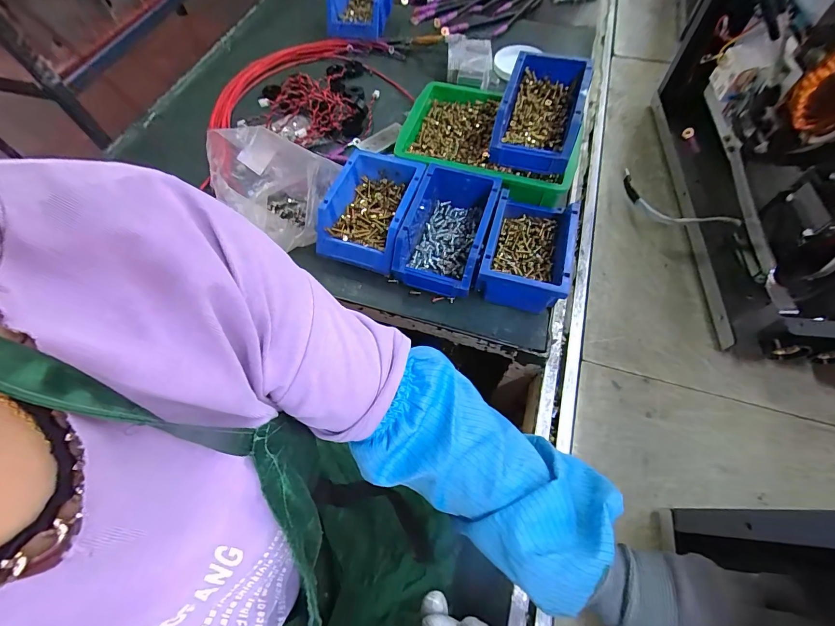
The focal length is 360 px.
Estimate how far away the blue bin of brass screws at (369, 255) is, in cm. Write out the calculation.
Endpoints: (383, 154), (345, 263)
Real size: about 15.9 cm
Apparent size = sqrt((383 - 345)^2 + (263 - 154)^2) = 115 px
Depth = focal length * real size / apparent size = 360 * 15.9 / 115 = 49.8 cm
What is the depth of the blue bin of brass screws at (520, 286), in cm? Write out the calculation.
Endpoints: (538, 205), (518, 309)
Real size: about 13.9 cm
Apparent size = sqrt((538 - 518)^2 + (309 - 205)^2) = 106 px
Depth = focal length * real size / apparent size = 360 * 13.9 / 106 = 47.2 cm
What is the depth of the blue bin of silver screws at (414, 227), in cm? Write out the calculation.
Endpoints: (461, 171), (425, 291)
Real size: about 16.9 cm
Apparent size = sqrt((461 - 425)^2 + (291 - 171)^2) = 125 px
Depth = focal length * real size / apparent size = 360 * 16.9 / 125 = 48.7 cm
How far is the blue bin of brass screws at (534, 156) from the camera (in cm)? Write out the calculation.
Endpoints: (553, 55), (528, 171)
Real size: about 16.3 cm
Apparent size = sqrt((553 - 528)^2 + (171 - 55)^2) = 119 px
Depth = focal length * real size / apparent size = 360 * 16.3 / 119 = 49.3 cm
